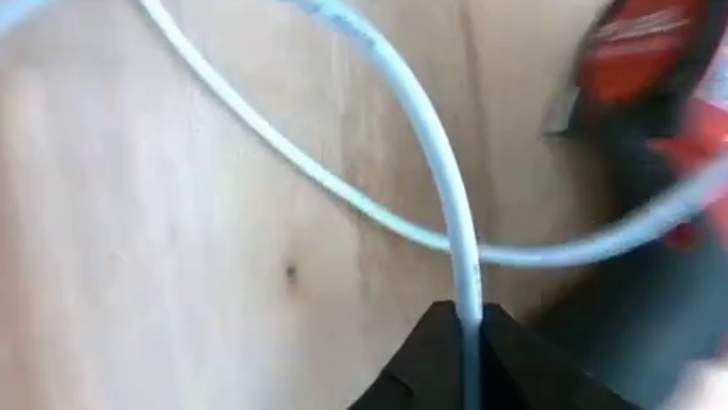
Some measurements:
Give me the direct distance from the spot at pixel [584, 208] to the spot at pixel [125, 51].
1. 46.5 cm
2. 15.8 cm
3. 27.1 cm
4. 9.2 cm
2
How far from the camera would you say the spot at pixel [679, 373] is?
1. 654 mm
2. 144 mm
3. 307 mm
2
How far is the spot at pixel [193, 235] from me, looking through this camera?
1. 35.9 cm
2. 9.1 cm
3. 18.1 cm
3
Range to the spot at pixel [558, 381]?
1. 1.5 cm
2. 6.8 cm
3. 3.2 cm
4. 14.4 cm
2
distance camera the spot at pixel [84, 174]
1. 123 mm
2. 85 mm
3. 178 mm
3
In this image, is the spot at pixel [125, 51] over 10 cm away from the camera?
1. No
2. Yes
2
